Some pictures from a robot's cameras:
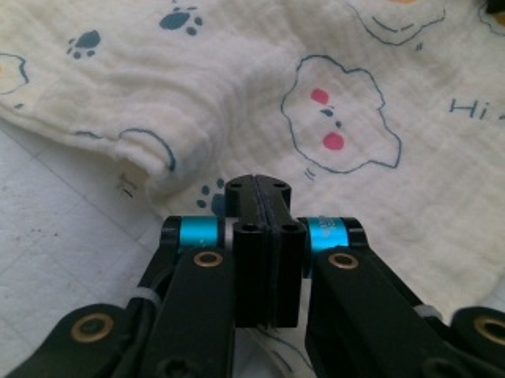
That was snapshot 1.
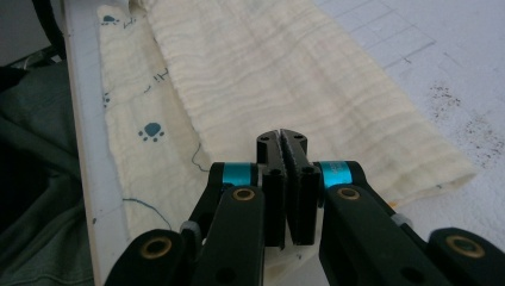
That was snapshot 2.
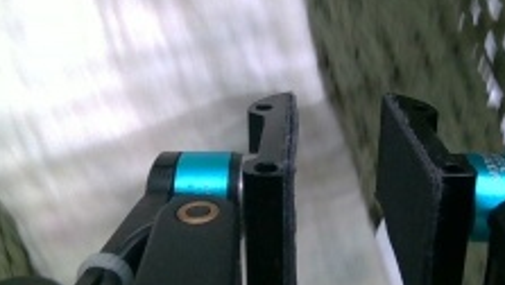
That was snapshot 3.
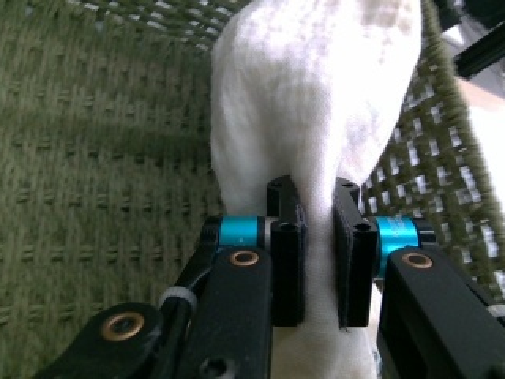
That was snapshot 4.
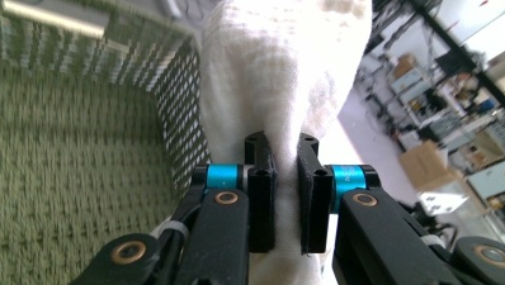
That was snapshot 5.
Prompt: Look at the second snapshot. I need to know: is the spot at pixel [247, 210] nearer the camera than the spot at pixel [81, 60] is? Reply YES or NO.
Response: YES

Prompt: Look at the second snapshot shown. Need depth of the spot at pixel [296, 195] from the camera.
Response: 0.080 meters from the camera.

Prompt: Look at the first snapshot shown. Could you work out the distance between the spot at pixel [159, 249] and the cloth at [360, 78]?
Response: Roughly 0.117 meters in a straight line.

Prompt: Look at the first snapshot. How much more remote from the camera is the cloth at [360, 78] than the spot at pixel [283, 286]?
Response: I'd say 0.073 meters.

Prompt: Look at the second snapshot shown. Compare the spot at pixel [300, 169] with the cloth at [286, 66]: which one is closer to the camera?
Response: The spot at pixel [300, 169].

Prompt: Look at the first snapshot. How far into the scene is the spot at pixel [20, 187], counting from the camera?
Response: The camera is 0.103 meters from the spot at pixel [20, 187].

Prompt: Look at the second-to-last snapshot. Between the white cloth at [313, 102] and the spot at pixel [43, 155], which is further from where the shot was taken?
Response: the spot at pixel [43, 155]

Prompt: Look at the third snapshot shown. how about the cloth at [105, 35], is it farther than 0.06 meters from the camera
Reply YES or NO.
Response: YES

